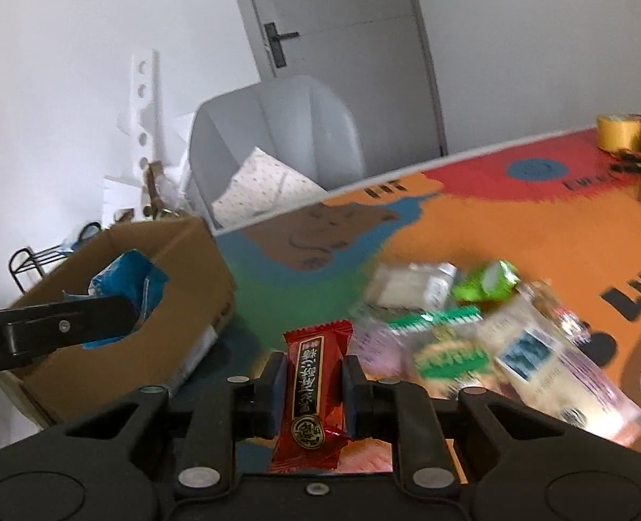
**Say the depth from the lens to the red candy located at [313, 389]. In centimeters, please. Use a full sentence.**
In camera coordinates, the red candy located at [313, 389] has a depth of 11.9 centimeters.

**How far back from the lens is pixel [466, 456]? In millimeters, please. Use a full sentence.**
The estimated depth of pixel [466, 456] from the camera is 77 millimeters.

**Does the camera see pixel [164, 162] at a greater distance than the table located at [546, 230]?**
Yep.

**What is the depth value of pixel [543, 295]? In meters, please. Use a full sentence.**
Pixel [543, 295] appears at a camera distance of 0.264 meters.

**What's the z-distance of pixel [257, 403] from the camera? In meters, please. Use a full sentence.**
From the lens, pixel [257, 403] is about 0.096 meters away.

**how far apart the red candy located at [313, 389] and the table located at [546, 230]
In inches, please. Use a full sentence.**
The actual distance between the red candy located at [313, 389] and the table located at [546, 230] is close to 13.9 inches.

